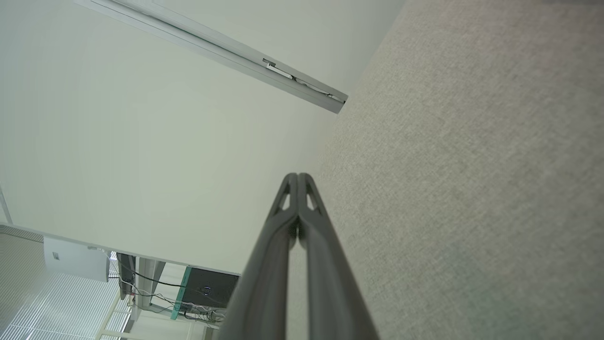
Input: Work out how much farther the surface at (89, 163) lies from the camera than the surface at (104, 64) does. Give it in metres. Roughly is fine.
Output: 0.17 metres
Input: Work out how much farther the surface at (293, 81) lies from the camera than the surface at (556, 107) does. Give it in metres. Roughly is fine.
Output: 0.54 metres
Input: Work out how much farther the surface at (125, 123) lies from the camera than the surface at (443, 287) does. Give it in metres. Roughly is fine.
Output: 0.56 metres
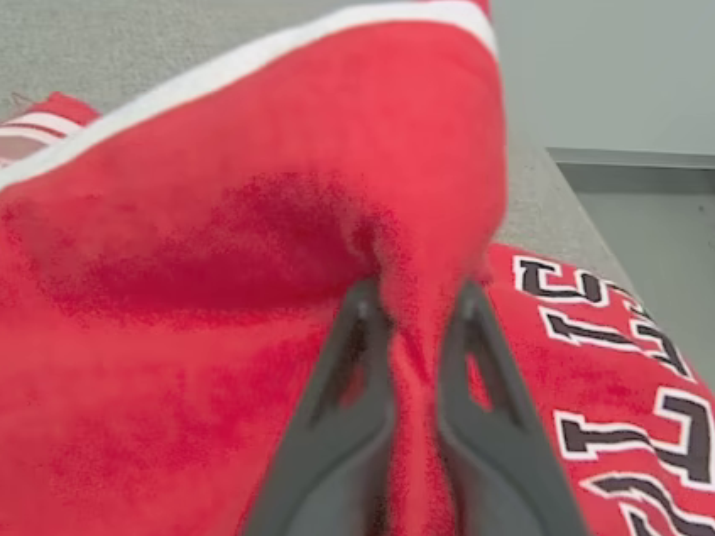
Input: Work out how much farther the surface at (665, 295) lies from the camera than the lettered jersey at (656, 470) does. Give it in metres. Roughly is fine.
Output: 0.53 metres
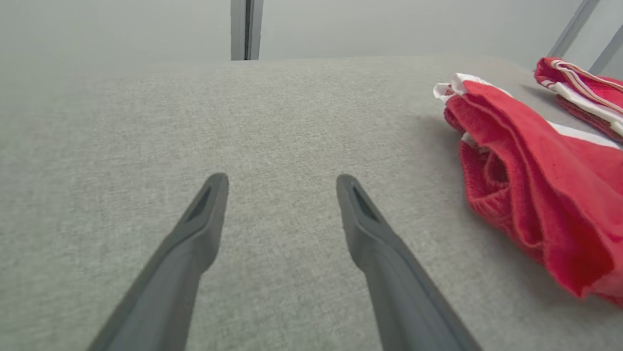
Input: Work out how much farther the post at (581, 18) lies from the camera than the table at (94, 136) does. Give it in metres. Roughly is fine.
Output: 0.73 metres
